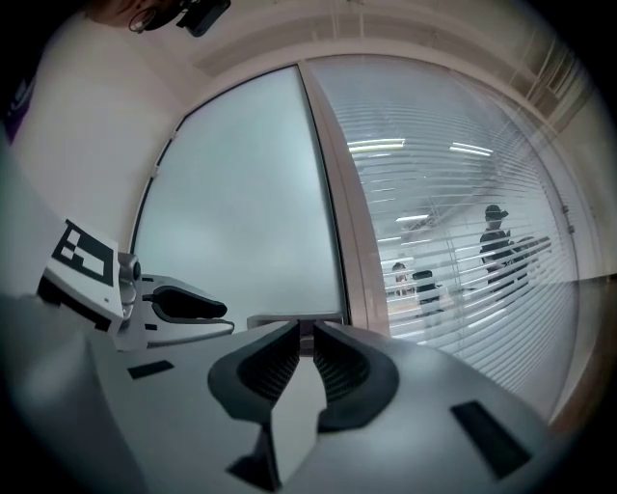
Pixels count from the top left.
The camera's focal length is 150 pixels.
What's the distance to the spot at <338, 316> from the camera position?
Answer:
About 23.9 centimeters
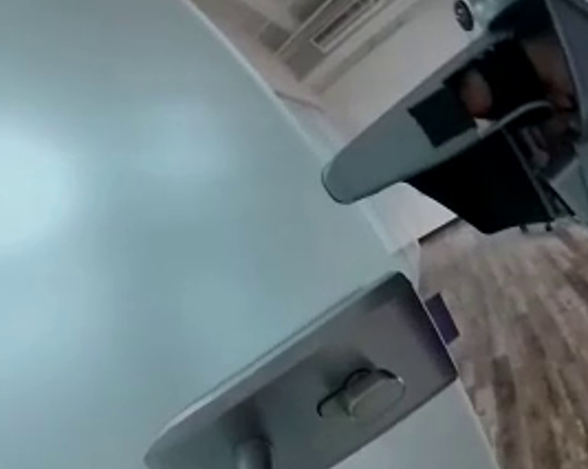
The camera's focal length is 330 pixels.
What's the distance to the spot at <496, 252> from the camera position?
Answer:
About 290.2 centimeters
